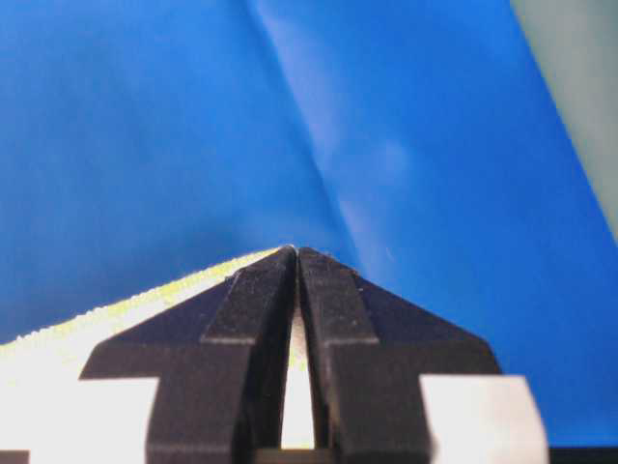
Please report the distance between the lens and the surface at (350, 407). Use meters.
0.074

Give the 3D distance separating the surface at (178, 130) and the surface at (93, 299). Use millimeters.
89

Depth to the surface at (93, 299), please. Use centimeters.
28.5

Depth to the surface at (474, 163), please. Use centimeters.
30.9

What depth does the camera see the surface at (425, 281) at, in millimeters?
295

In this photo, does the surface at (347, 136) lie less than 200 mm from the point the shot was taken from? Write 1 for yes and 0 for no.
0

